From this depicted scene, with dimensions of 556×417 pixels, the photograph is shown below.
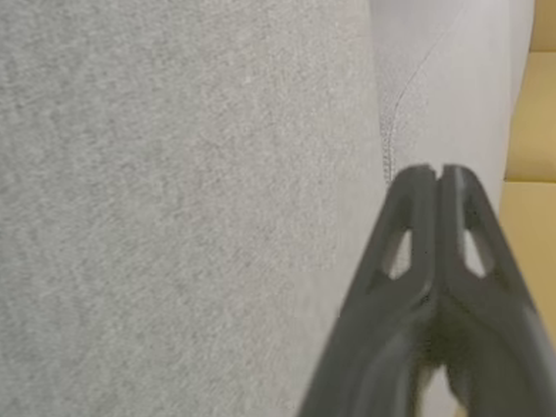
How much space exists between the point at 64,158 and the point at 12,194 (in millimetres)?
17

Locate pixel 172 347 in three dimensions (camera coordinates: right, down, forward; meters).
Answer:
(-0.029, 0.040, 0.220)

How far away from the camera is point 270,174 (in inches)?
10.65

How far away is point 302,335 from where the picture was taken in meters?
0.307

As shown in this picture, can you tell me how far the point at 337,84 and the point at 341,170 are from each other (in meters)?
0.043

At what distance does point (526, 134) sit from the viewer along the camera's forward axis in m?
1.885

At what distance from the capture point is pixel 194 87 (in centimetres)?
21.9

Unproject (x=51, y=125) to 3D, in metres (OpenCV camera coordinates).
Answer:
(-0.050, -0.019, 0.170)

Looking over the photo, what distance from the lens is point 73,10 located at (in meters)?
0.173

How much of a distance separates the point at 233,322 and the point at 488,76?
0.942 meters

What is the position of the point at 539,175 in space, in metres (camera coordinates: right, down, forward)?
(0.679, -0.080, 1.731)

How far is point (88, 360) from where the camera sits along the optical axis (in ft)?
0.621

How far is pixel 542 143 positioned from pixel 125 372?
180.6cm

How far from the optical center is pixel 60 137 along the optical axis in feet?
0.566

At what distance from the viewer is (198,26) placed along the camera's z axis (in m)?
0.220

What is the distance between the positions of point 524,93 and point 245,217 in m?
2.142

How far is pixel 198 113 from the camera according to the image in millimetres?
223

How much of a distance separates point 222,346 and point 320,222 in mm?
93
